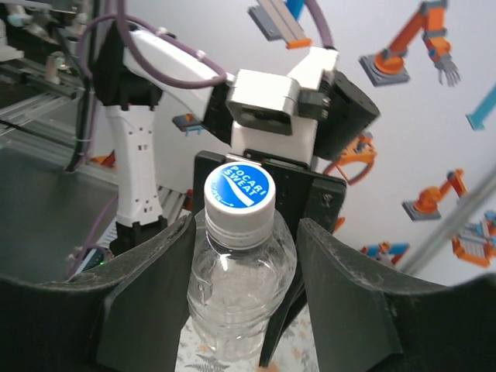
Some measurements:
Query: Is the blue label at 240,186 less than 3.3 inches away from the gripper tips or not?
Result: Yes.
